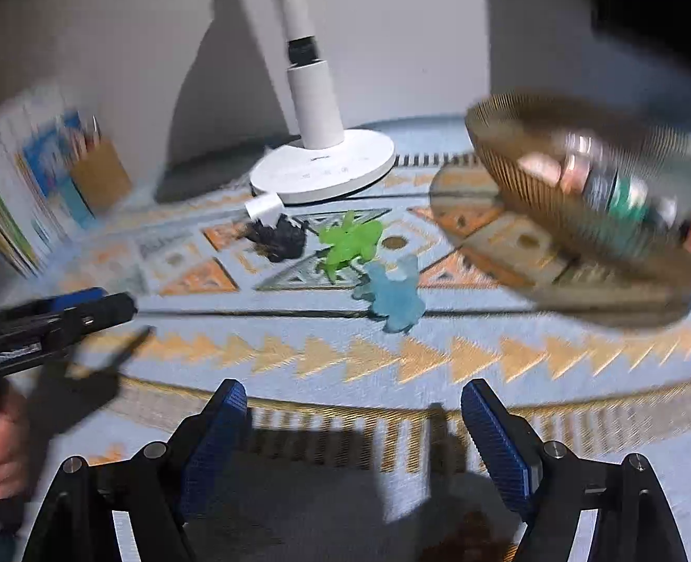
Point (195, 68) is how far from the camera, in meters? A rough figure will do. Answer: 0.34 m
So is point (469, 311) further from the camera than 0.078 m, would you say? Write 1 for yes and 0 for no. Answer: 1
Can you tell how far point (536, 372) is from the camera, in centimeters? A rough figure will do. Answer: 13 cm
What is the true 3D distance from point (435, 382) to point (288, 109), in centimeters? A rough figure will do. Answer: 39 cm
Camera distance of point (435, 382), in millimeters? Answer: 145 mm
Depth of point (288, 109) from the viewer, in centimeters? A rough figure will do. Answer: 38 cm
